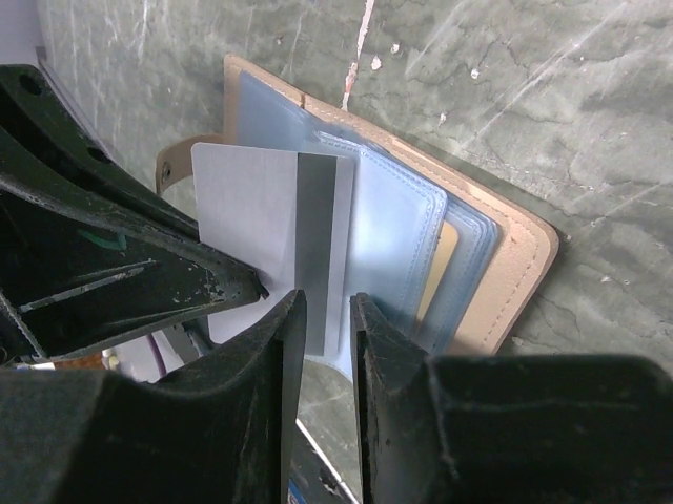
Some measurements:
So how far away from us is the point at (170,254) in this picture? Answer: It's about 14.4 centimeters away.
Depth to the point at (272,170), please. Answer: The depth is 14.4 centimeters.
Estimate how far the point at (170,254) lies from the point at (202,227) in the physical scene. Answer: My estimate is 1.5 centimeters.
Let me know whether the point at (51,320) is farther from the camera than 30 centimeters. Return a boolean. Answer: false
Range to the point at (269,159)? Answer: About 14.2 centimeters.
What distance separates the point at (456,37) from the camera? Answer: Roughly 10.9 centimeters.
